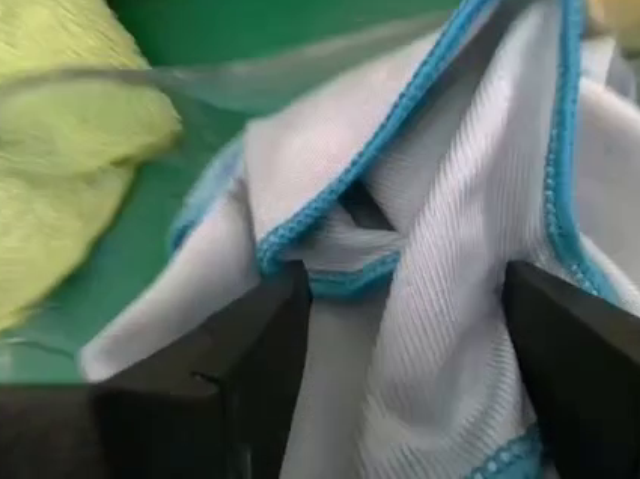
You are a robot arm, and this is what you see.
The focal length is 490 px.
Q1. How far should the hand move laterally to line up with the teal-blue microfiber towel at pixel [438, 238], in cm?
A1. right: 0.3cm

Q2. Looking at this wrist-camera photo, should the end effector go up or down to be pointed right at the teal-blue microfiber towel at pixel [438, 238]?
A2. up

